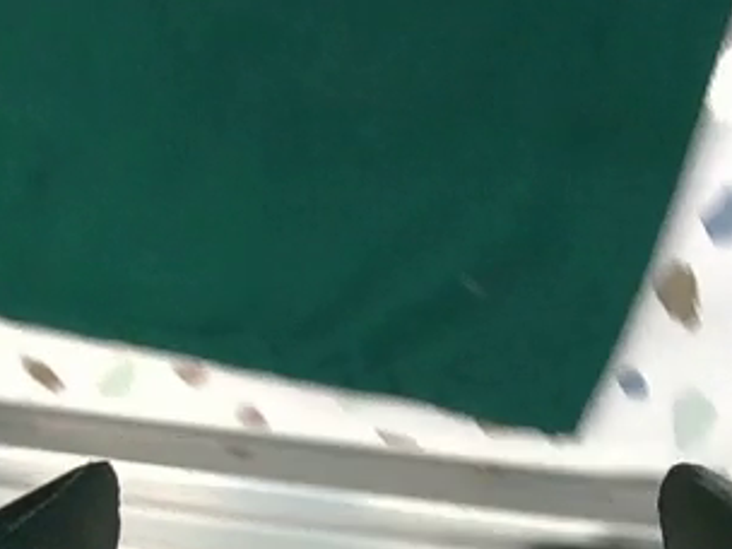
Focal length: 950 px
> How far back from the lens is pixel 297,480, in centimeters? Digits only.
30.8
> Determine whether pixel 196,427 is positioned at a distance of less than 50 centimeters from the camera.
Yes.
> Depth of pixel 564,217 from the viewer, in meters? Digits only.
0.246
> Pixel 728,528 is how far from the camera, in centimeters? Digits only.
11.7
